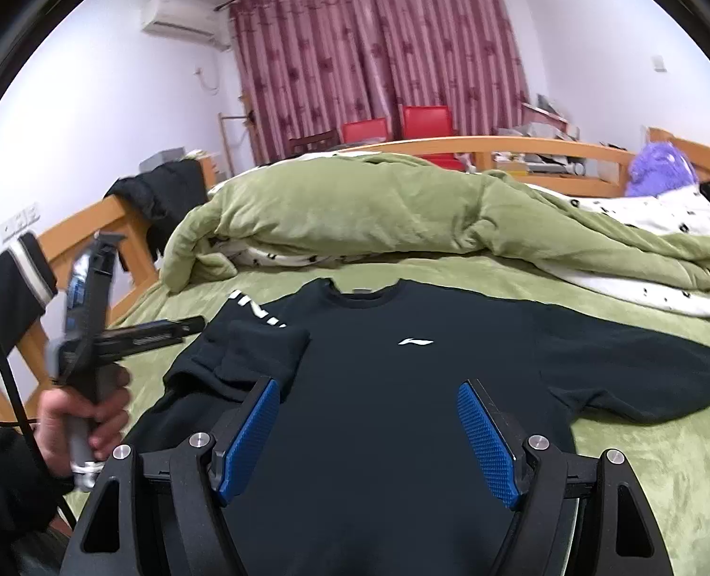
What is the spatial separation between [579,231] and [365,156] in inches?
23.25

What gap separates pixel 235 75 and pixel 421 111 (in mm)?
1746

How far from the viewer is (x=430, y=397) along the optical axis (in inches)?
12.58

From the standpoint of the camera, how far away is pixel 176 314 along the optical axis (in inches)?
26.90

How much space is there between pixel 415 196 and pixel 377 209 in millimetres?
96

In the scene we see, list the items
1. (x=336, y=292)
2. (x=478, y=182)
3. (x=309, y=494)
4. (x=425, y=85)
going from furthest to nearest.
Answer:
(x=425, y=85) → (x=478, y=182) → (x=336, y=292) → (x=309, y=494)

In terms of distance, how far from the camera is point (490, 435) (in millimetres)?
74

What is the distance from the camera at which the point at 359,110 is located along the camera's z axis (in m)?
2.025

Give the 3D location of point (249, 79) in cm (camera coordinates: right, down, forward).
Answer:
(-96.7, -188.8, 201.2)

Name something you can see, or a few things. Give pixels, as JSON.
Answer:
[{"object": "pale cuff", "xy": [29, 267]}]

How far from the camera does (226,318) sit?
486mm

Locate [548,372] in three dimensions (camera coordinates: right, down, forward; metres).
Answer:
(0.241, 0.103, 0.295)

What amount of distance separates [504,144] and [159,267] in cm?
132.6

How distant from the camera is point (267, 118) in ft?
7.163

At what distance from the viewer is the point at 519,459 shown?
0.060 m

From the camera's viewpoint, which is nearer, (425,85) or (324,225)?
(324,225)

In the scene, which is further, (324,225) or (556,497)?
(324,225)

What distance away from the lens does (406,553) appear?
0.540ft
